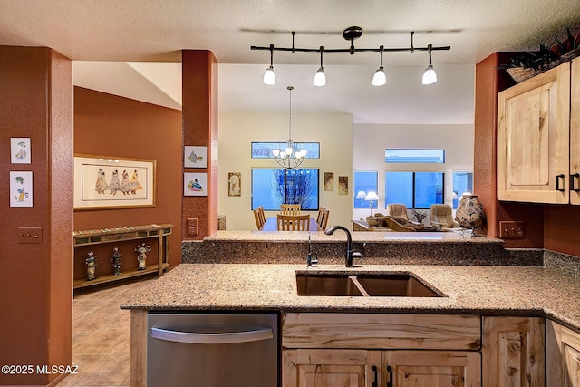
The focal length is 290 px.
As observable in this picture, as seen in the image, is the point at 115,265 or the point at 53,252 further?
the point at 115,265

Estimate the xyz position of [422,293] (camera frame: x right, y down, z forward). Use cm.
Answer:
(75, 56, 162)

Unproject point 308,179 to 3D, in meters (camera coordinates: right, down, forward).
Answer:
(0.41, -0.30, 6.40)

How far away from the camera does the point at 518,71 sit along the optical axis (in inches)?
67.1

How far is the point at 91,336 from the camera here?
2.66 m

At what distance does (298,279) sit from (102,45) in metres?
2.03

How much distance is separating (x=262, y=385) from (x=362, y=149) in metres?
7.12

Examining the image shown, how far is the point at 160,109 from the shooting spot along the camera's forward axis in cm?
446

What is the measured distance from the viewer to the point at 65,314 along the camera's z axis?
211 cm

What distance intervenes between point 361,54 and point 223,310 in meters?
1.91

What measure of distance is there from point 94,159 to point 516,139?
4.47 metres

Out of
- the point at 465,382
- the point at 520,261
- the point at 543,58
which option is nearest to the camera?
the point at 465,382

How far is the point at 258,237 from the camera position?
6.52 ft

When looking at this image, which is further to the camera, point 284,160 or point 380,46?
point 284,160

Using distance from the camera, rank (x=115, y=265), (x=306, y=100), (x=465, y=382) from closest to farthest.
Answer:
(x=465, y=382) < (x=115, y=265) < (x=306, y=100)

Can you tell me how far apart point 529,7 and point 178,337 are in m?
2.37

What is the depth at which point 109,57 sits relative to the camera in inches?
84.6

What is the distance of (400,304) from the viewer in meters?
1.25

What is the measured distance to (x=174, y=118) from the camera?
4578mm

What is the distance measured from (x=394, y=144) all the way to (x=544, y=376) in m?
7.04

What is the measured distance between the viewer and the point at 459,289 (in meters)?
1.43

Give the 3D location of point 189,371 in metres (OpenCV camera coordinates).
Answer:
(-0.43, 0.77, 1.25)

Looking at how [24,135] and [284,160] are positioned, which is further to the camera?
[284,160]
